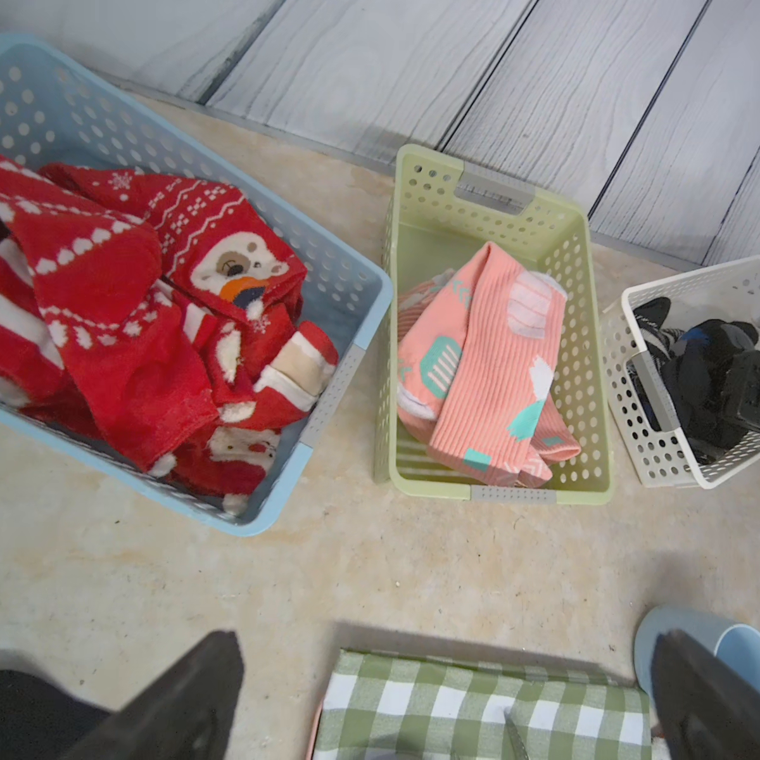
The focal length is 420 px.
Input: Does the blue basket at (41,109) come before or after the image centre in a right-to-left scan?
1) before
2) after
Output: 2
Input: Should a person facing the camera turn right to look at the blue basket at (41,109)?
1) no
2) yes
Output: 2
